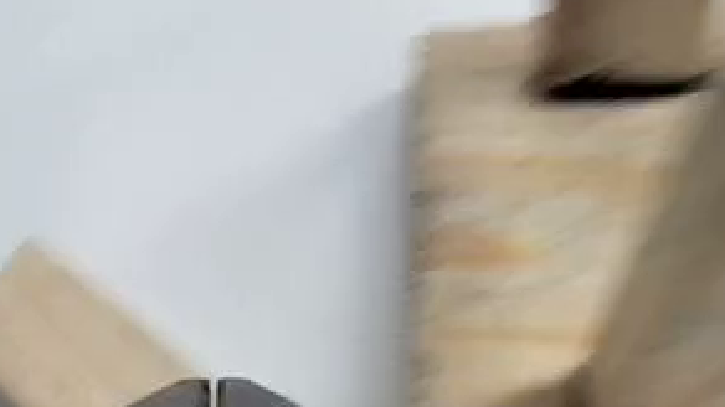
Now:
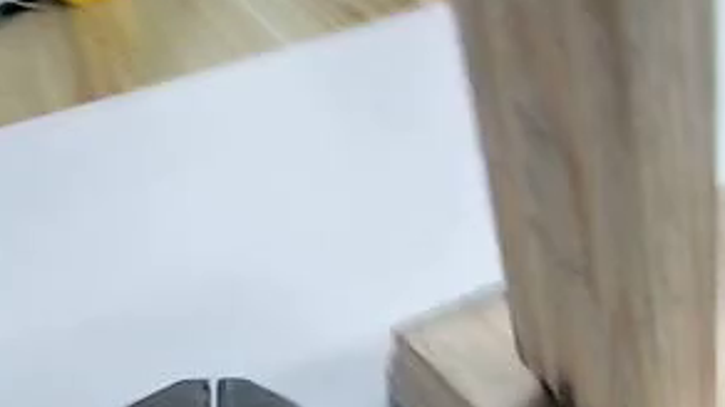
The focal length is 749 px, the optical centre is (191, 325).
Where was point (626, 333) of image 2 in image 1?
moved
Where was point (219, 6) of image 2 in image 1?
out of view
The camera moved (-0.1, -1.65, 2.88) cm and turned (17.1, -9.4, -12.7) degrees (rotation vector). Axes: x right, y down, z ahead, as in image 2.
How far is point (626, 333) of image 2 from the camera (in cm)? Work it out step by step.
Match in image 1: it moved, so can't triangulate
Depth by eye ≈ 12.6 cm
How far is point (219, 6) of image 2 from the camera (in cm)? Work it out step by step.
Match in image 1: out of view, so can't triangulate
Depth by eye ≈ 47.2 cm
